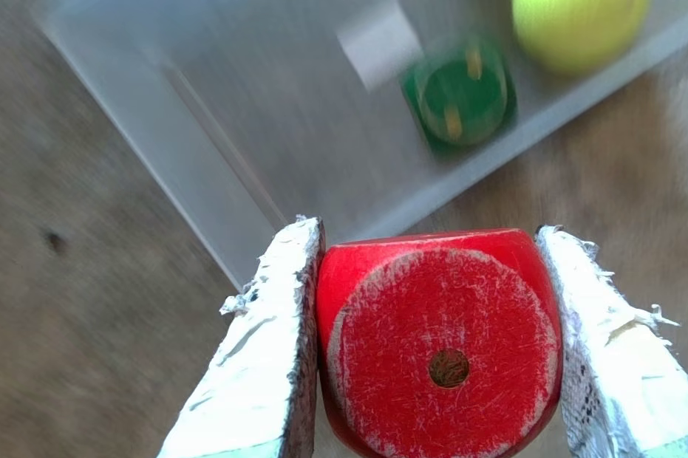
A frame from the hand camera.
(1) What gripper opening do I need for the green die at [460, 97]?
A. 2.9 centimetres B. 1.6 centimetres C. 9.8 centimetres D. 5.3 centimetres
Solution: D.
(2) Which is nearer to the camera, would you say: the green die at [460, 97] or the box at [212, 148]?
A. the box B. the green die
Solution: B.
